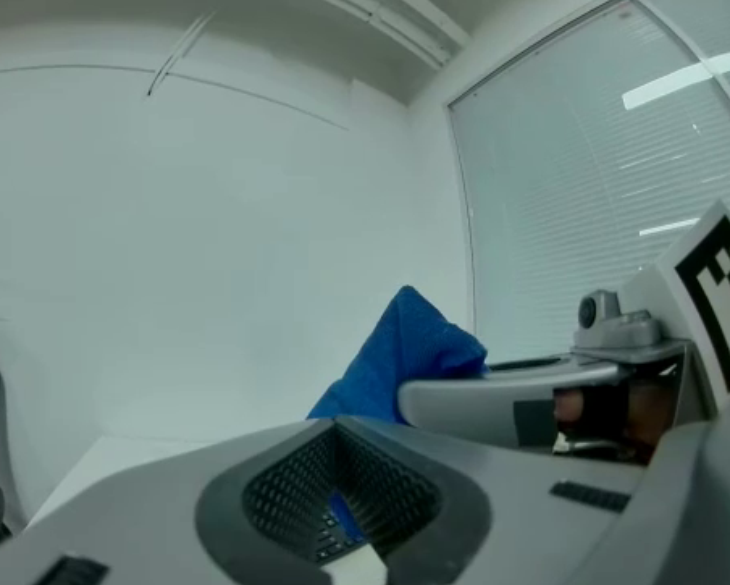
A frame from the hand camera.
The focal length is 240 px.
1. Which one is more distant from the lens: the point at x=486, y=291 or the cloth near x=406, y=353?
Farther: the point at x=486, y=291
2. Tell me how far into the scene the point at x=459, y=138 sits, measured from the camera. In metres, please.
The point at x=459, y=138 sits about 1.101 m away.
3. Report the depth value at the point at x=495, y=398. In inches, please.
3.3 in, roughly.
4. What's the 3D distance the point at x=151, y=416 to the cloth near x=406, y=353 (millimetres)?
About 829 mm.
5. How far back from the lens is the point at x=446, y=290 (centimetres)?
Around 108.3 cm.
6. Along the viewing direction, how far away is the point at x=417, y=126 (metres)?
Roughly 1.320 m from the viewpoint.
